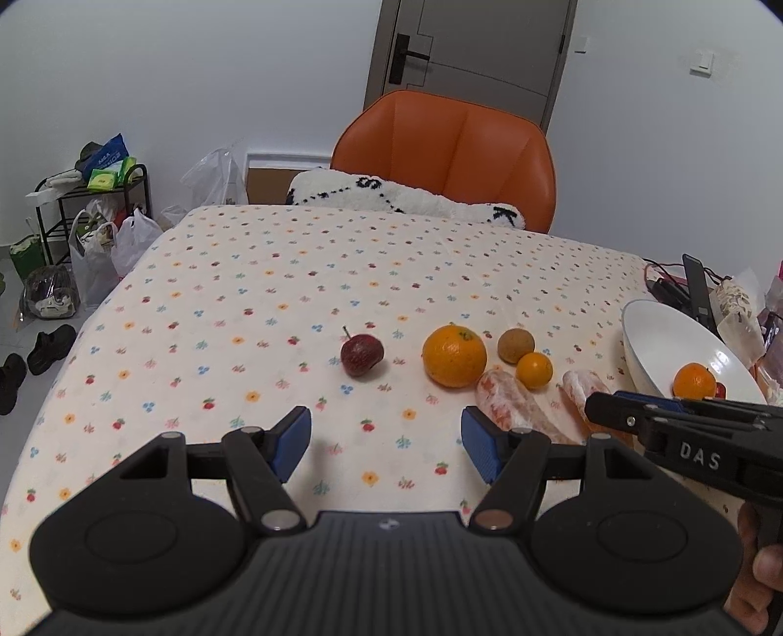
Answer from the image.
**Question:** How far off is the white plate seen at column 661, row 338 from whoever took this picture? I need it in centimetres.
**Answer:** 29.4 centimetres

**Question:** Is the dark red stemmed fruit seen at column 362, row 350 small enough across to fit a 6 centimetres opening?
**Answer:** Yep

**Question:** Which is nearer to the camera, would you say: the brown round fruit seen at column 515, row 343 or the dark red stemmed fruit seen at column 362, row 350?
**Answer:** The dark red stemmed fruit

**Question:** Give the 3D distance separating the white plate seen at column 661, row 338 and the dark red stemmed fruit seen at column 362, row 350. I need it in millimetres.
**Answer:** 302 millimetres

